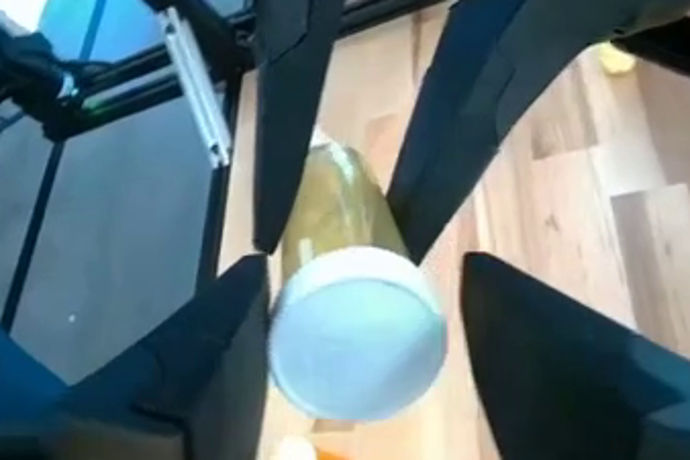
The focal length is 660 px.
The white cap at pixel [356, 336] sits 1.3 cm from the gripper's fingertips.
